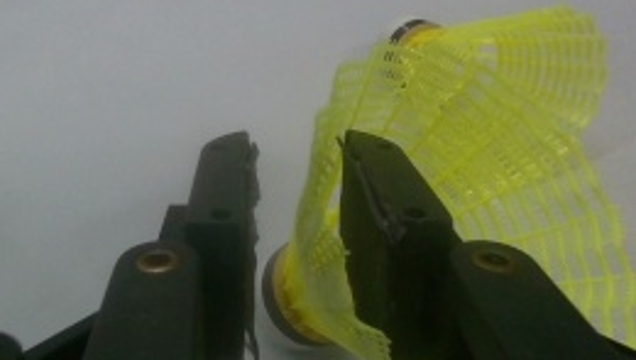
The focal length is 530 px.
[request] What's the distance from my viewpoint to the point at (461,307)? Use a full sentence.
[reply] Looking through the camera, the point at (461,307) is about 3 inches away.
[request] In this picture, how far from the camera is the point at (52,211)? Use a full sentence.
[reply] Seen from the camera, the point at (52,211) lies at a depth of 6 inches.
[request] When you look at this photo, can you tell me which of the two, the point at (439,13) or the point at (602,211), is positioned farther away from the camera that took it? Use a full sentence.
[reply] Comparing how far the point at (439,13) and the point at (602,211) are from the camera, the farther is the point at (439,13).
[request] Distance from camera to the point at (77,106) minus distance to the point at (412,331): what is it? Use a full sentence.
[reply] Measured from the camera, the point at (77,106) sits behind the point at (412,331) by 5 inches.
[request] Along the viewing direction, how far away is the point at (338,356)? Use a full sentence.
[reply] The camera sees the point at (338,356) at a depth of 6 inches.
